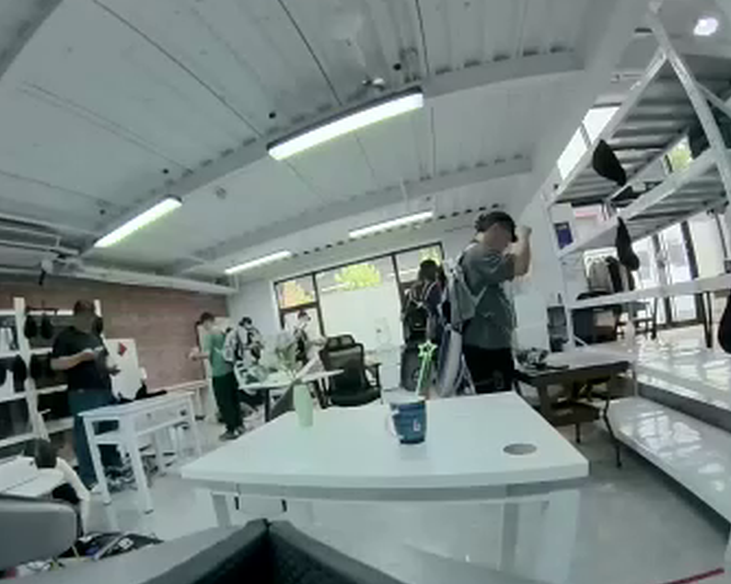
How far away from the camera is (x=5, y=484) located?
0.630 meters

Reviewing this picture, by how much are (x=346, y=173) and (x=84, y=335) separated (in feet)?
12.741

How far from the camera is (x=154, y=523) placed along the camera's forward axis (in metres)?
1.745

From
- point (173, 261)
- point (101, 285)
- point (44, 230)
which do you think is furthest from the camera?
point (173, 261)

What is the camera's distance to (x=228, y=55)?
213.5cm

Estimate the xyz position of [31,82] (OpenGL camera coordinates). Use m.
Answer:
(-2.101, 1.653, -1.426)

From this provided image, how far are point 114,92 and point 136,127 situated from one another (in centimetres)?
49.3

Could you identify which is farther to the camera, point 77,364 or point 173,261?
point 173,261

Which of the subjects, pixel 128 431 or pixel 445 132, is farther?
pixel 445 132

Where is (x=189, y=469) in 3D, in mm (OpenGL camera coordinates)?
(-434, -453, -684)

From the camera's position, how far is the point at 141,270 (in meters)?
5.076

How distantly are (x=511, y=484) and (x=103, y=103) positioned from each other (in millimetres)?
3267

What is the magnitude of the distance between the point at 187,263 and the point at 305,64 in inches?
169.66

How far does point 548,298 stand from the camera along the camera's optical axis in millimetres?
6476

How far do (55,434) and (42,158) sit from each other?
123.98 inches

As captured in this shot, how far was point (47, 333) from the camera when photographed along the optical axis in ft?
8.991

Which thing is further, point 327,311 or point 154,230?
point 327,311

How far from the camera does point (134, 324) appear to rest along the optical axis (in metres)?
4.557

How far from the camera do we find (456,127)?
4.010 meters

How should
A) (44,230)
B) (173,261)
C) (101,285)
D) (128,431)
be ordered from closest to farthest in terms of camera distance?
(128,431) < (44,230) < (101,285) < (173,261)

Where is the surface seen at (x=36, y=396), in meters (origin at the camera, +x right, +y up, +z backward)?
(-3.587, -1.044, -2.354)

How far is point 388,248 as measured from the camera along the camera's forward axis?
20.908 feet

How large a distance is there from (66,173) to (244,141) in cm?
187.9
